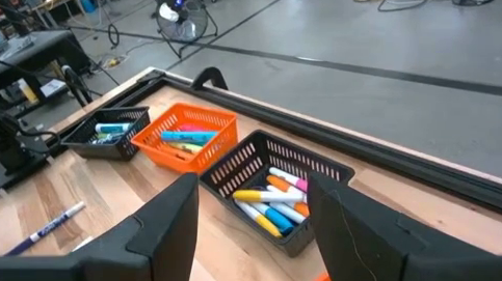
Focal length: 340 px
In this image, the depth of the black basket located at (238, 173) is roughly 44.7 centimeters.
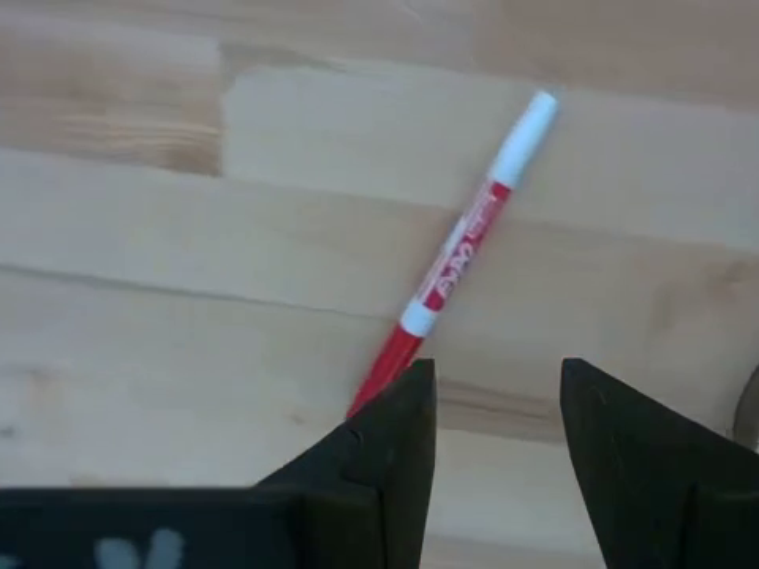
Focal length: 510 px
In this image, the depth of the red marker is roughly 16.1 centimeters.
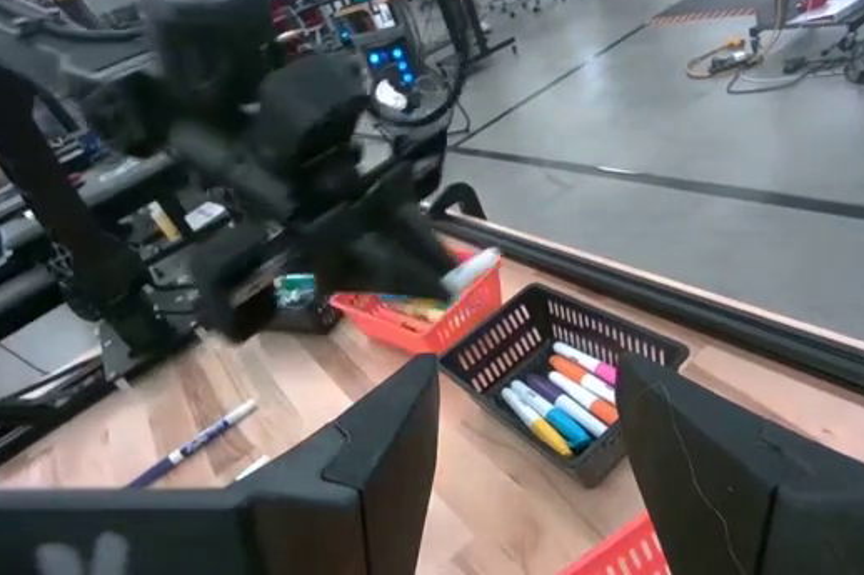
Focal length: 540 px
In this image, the depth of the purple marker located at (537, 382) is roughly 42.4 centimeters.
